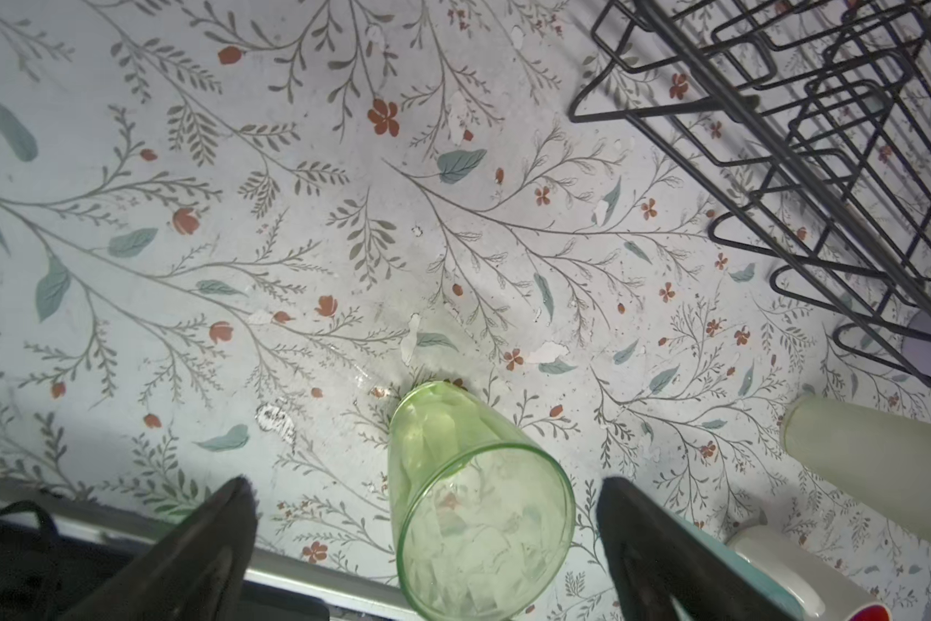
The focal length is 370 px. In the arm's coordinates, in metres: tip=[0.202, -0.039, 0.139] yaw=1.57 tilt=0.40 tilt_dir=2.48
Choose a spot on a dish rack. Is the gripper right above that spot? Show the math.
Dish rack: pixel (756, 36)
Spot straight below the gripper: (370, 343)
Gap right in the picture ≈ 0.279 m
Gap up in the picture ≈ 0.190 m
Picture right, in the arm's axes = (cos(yaw), sin(yaw)) = (cos(1.57), sin(1.57)) = (0.001, 1.000)
Picture up, in the arm's axes = (-sin(yaw), cos(yaw)) = (-1.000, 0.001)
Move = gap right × picture right + gap up × picture up = 0.279 × (0.001, 1.000) + 0.190 × (-1.000, 0.001) = (-0.190, 0.279) m
Target = tip + move = (0.202, -0.039) + (-0.190, 0.279) = (0.012, 0.240) m
Distance to move = √((-0.190)² + 0.279²) = 0.338 m
Lined up (within 0.02 m)? 0.338 ≥ 0.02, so no
